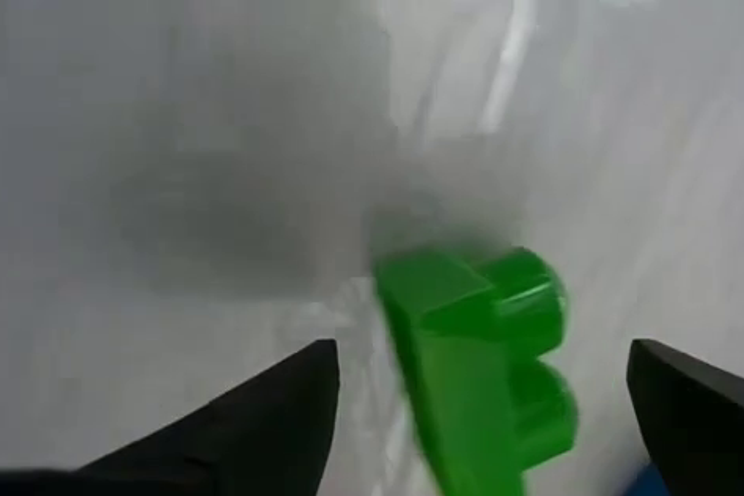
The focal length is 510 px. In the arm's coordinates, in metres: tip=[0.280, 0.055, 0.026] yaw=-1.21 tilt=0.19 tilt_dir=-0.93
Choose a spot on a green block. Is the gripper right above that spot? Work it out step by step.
Green block: at (478, 386)
Spot straight below the gripper: (481, 363)
Gap right in the image ≈ -0.001 m
Gap up in the image ≈ -0.005 m
Image right, in the arm's axes = (cos(yaw), sin(yaw)) = (cos(-1.21), sin(-1.21)) = (0.353, -0.936)
Image up, in the arm's axes = (-sin(yaw), cos(yaw)) = (0.936, 0.353)
Move = gap right · image right + gap up · image up = -0.001 · (0.353, -0.936) + (-0.005) · (0.936, 0.353) = (-0.005, -0.001) m
Target = tip + move = (0.280, 0.055) + (-0.005, -0.001) = (0.275, 0.054) m
Distance to move = √((-0.005)² + (-0.001)²) = 0.005 m
Lined up (within 0.02 m)? 0.005 < 0.02, so yes
